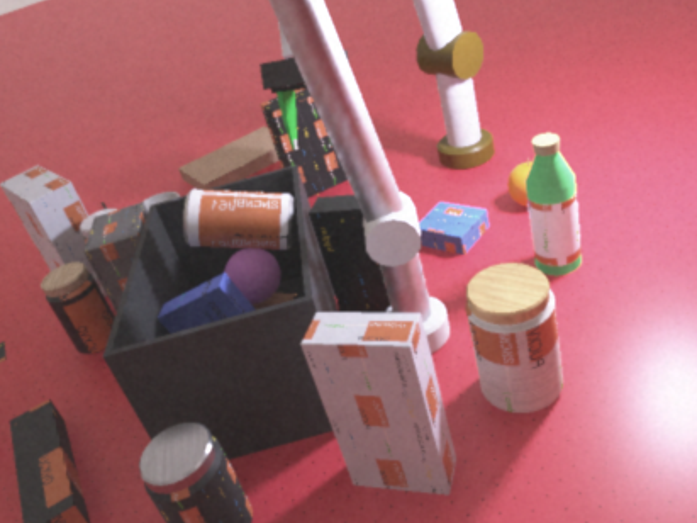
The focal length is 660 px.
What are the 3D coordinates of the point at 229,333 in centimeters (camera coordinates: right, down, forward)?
(-11.0, 6.6, 61.8)

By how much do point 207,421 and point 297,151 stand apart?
546mm

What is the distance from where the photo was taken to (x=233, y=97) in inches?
67.46

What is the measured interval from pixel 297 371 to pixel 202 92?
1.350 metres

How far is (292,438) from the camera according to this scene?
701 millimetres

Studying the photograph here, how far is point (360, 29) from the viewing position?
6.445 feet

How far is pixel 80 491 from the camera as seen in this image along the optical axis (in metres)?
0.713

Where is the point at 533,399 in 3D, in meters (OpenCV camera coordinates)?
(0.178, 0.132, 0.641)

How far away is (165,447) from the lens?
586mm

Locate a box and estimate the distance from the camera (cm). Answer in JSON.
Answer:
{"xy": [453, 228], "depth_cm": 89.9}

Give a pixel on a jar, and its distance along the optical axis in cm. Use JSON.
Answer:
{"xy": [78, 306], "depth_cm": 87.5}

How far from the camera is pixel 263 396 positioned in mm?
665

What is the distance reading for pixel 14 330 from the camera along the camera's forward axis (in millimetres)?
1026

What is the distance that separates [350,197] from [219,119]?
92.4 cm

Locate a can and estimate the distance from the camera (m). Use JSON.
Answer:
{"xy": [238, 219], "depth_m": 0.748}

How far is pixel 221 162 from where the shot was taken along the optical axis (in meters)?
1.300
